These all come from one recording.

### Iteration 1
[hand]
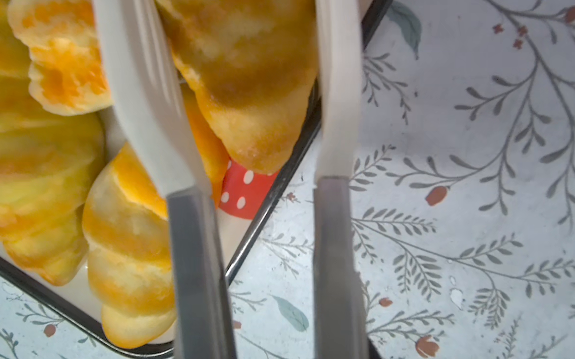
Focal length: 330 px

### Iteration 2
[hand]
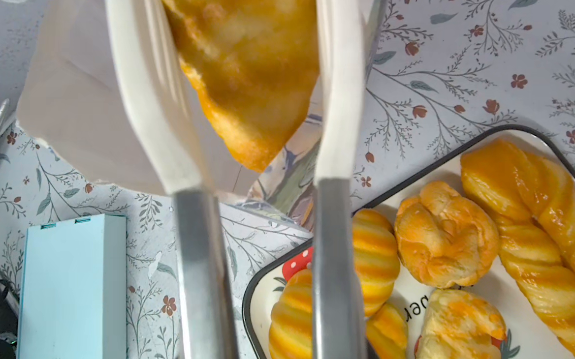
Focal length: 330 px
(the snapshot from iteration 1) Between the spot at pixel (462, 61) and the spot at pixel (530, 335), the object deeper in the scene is the spot at pixel (530, 335).
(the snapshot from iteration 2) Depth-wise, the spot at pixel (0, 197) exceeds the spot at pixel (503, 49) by 7.6 centimetres.
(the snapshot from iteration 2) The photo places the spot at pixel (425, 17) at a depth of 39.0 centimetres.
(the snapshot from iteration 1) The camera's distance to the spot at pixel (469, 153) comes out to 15.8 centimetres.
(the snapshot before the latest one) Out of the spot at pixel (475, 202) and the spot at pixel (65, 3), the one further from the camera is the spot at pixel (475, 202).
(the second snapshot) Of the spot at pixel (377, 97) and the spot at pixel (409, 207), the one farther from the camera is the spot at pixel (377, 97).
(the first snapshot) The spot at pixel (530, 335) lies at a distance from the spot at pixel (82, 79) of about 23.9 centimetres.
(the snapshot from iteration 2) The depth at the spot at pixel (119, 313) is 38.0 centimetres.
